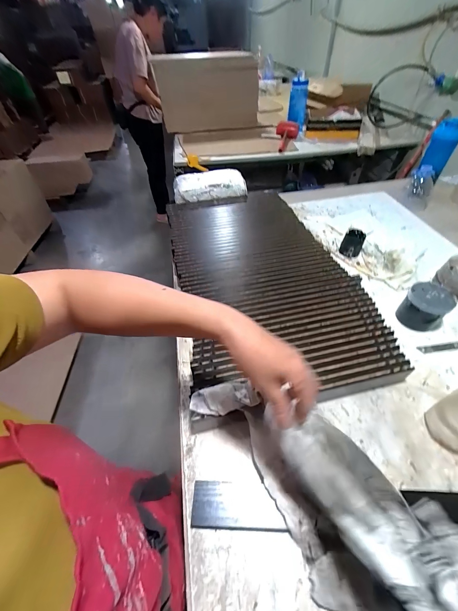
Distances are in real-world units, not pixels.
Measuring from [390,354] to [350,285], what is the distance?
18.7 centimetres

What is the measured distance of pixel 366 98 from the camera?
5.403 ft

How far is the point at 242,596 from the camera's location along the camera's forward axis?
1.019ft

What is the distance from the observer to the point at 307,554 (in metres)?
0.33

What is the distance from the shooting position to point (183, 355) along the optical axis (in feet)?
1.76

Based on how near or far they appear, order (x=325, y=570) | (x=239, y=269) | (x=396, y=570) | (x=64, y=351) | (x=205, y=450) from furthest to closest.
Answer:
(x=64, y=351) > (x=239, y=269) > (x=205, y=450) > (x=325, y=570) > (x=396, y=570)

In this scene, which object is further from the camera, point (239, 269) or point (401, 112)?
point (401, 112)

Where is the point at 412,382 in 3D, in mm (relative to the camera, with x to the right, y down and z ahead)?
(349, 147, 487)

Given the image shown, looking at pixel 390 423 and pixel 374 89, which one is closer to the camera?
pixel 390 423

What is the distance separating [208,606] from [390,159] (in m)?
2.25

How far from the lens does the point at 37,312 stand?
0.787 feet

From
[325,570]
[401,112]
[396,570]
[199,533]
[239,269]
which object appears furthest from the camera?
[401,112]

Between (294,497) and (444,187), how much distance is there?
1307mm

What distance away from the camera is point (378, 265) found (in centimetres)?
71.5

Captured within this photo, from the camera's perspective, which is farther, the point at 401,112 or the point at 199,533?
the point at 401,112

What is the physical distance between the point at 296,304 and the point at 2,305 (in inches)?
19.03

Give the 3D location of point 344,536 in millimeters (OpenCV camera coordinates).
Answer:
(119, 237, 262)

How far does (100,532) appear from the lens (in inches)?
6.91

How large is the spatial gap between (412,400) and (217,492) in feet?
1.24

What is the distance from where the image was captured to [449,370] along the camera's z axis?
1.647ft

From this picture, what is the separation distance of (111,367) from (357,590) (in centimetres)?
165.4

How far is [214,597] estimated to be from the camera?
30.9 centimetres

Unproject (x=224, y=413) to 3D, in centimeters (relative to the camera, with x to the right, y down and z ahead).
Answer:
(-0.7, 16.6, 39.4)
